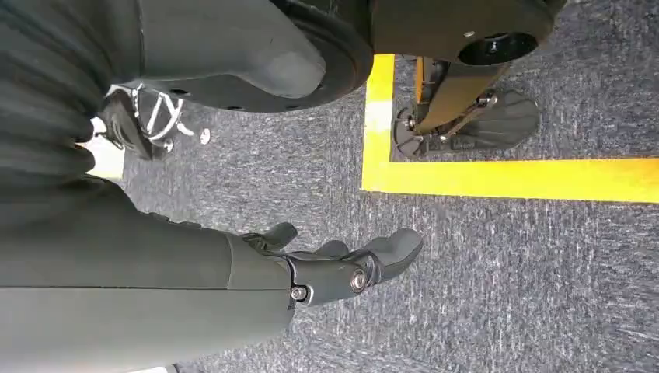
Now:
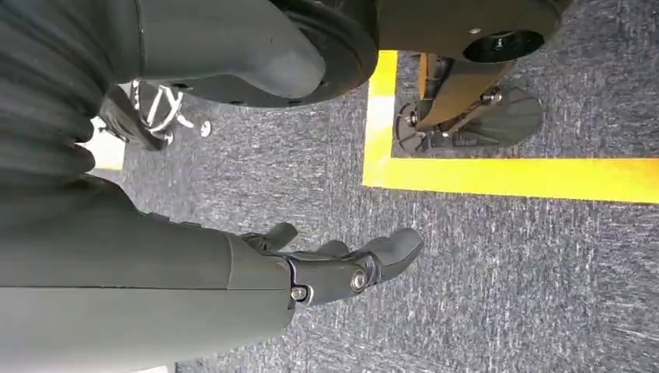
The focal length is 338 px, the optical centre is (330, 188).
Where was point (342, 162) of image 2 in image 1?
[341, 166]
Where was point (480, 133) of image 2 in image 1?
[478, 136]
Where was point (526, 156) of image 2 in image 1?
[524, 158]
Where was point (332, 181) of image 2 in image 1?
[332, 186]
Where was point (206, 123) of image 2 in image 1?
[205, 130]
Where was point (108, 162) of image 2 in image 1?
[109, 171]
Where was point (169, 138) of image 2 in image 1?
[168, 146]
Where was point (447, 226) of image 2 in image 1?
[446, 229]
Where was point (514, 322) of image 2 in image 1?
[516, 325]
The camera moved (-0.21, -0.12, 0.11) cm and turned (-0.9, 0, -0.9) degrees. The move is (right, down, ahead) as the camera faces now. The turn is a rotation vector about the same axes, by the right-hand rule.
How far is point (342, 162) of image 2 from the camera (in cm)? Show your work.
Match in image 1: (341, 166)
Lens distortion: small
Corrected for the turn = (341, 166) rotated by (0.9, 0, 0.9) degrees = (341, 161)
Shift in x = 341 - 342 = -1 px, too small to triangulate
Depth ~ 75.0 cm
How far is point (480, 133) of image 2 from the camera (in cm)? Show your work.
Match in image 1: (478, 136)
Lens distortion: small
Corrected for the turn = (478, 136) rotated by (0.9, 0, 0.9) degrees = (479, 133)
Shift in x = 479 - 480 = -1 px, too small to triangulate
Depth ~ 56.9 cm
